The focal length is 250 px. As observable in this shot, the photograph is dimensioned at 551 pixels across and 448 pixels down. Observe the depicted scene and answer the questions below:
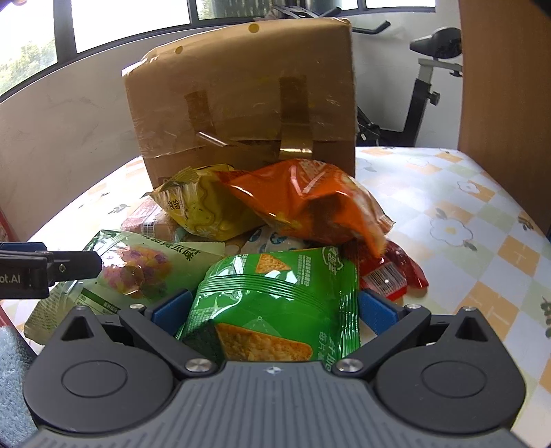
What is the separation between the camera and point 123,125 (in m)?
1.012

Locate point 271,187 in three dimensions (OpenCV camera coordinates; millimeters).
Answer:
(-2, -31, 193)

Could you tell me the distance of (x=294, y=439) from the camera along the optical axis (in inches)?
1.33

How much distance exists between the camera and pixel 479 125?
40.2 centimetres

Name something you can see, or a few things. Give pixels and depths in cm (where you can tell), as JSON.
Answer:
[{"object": "wooden panel", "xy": [506, 86]}, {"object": "orange bag", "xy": [310, 203], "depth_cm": 17.3}, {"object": "red packet", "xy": [389, 272], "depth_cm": 19.3}, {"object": "exercise bike", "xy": [426, 86], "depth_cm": 70.3}, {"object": "bright green chip bag", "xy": [275, 299], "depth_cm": 10.8}]

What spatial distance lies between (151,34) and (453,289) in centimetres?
155.0

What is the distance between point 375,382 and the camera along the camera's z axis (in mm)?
48

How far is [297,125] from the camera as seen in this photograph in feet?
0.822

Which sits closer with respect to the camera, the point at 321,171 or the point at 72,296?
the point at 72,296

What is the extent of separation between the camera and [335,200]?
6.80 inches

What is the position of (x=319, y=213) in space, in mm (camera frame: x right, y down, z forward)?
(30, -10, 175)

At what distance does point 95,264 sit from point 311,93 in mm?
236

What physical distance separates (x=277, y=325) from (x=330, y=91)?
22.0 centimetres

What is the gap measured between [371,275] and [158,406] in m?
0.182

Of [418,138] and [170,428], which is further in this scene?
[418,138]

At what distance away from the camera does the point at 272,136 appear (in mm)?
264

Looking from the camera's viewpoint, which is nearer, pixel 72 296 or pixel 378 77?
pixel 72 296

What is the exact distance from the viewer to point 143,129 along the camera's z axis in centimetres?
29.8
